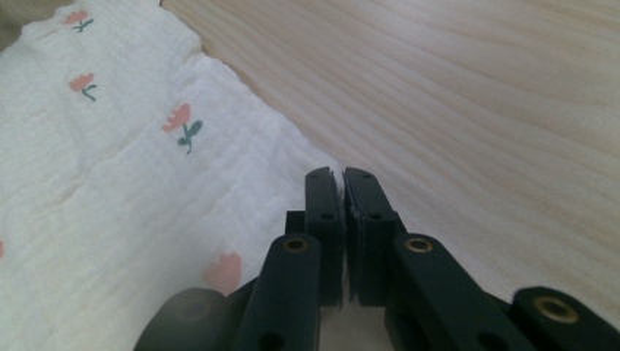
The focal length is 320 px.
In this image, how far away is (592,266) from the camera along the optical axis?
91 mm

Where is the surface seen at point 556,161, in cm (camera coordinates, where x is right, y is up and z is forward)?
(8.4, 0.5, 10.7)

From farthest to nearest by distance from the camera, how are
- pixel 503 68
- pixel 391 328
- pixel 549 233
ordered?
pixel 503 68 > pixel 549 233 > pixel 391 328

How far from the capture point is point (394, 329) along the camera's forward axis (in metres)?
0.07

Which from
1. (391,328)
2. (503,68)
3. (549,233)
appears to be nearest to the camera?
(391,328)

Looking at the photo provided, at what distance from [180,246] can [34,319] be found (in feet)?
0.21

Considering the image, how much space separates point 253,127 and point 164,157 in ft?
0.14

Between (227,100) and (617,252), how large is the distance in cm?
15.3

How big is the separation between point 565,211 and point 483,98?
5.0cm

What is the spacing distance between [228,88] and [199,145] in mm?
35

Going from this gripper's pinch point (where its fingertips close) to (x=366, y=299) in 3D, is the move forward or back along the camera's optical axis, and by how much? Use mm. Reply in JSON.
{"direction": "back", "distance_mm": 36}

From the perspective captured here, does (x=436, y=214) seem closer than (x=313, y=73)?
Yes

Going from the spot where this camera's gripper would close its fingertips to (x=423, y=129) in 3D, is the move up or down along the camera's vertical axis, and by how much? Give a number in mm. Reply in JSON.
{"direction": "up", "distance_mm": 24}

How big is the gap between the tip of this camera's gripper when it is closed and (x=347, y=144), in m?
0.03

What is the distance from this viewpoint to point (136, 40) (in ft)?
0.63

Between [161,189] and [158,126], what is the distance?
36 millimetres

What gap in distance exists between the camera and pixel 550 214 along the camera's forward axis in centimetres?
10.0

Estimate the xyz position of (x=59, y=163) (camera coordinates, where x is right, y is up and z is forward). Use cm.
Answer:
(-12.0, 0.6, 15.1)

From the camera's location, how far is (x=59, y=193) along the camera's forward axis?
141 mm

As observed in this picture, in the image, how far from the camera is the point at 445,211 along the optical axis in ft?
0.35

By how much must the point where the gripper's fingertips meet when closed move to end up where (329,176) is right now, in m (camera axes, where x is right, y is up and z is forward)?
(-0.003, 0.006, -0.017)

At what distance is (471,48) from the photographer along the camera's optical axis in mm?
138

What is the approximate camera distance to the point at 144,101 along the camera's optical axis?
162mm

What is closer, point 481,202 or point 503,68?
point 481,202

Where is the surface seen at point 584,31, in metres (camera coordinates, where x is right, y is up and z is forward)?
(0.112, 0.059, 0.129)

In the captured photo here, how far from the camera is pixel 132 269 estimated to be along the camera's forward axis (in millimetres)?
116

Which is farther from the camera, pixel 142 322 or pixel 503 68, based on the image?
pixel 503 68
